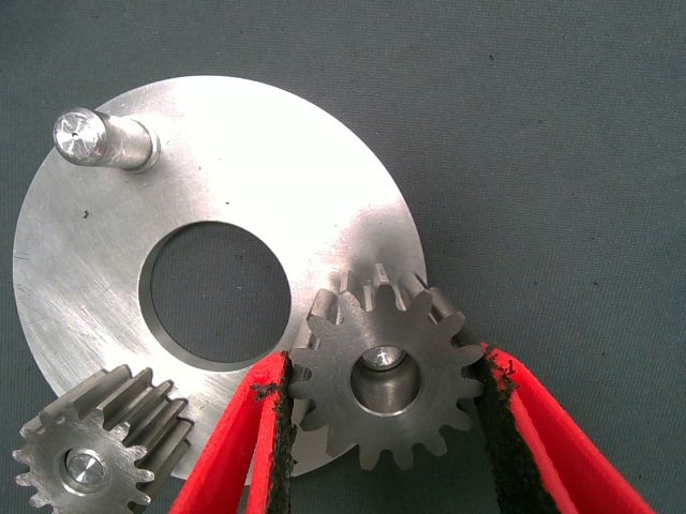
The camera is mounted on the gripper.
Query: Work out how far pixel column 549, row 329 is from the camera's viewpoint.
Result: The depth is 13.6 cm.
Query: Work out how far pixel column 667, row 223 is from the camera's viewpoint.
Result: The depth is 12.8 cm.
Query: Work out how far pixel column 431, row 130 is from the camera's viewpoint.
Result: The depth is 12.7 cm.
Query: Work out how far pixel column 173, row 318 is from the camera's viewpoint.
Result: The depth is 14.2 cm.
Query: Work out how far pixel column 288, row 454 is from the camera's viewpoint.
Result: The depth is 7.8 cm.
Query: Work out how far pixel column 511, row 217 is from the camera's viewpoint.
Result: The depth is 13.0 cm.
